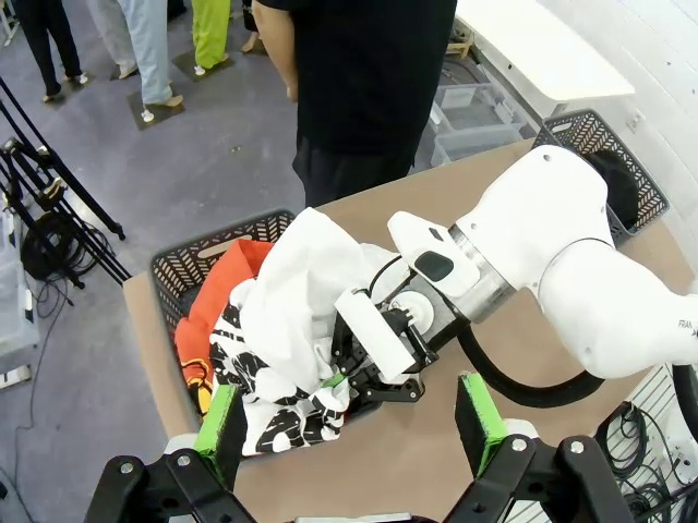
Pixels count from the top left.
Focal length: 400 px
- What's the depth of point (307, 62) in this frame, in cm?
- 70.8 centimetres, roughly.
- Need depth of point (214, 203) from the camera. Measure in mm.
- Approximately 1705 millimetres.
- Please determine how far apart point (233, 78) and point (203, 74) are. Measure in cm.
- Around 21.6 centimetres.
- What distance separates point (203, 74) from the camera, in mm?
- That's 2125 millimetres.
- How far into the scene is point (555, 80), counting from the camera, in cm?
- Looks like 100.9 centimetres.
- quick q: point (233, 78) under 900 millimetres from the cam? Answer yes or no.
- no
